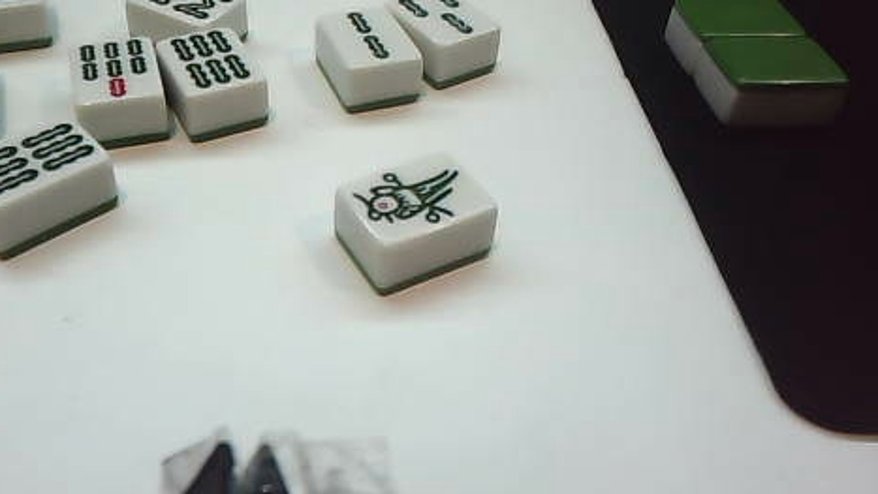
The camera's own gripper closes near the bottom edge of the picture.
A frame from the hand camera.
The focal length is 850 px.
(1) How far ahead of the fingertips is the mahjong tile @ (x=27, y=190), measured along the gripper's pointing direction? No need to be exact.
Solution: 16 centimeters in the pointing direction.
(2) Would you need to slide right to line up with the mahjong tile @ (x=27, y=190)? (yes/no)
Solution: no
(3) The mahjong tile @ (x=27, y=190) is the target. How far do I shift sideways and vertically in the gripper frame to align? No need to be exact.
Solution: Move the gripper 9 centimeters to the left and 7 centimeters down.
